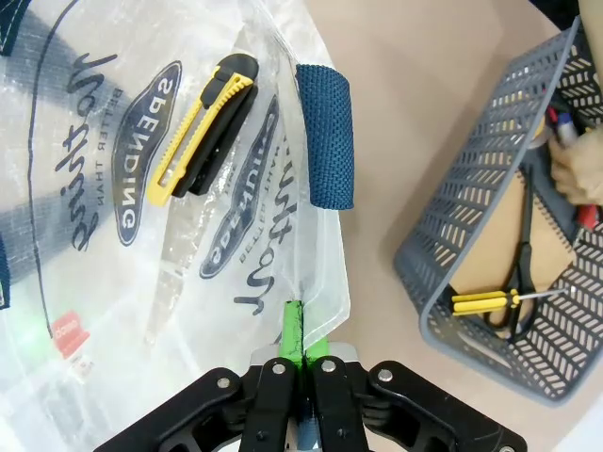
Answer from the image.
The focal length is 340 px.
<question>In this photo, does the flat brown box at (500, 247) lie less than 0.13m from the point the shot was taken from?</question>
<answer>nope</answer>
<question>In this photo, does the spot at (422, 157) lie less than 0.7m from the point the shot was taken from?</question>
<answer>yep</answer>
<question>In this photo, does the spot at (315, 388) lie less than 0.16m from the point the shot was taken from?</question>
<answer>yep</answer>
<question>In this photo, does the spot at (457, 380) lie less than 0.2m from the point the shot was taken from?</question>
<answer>nope</answer>
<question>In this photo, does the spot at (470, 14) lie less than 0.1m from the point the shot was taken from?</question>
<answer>nope</answer>
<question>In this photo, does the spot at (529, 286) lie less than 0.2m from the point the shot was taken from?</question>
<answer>nope</answer>
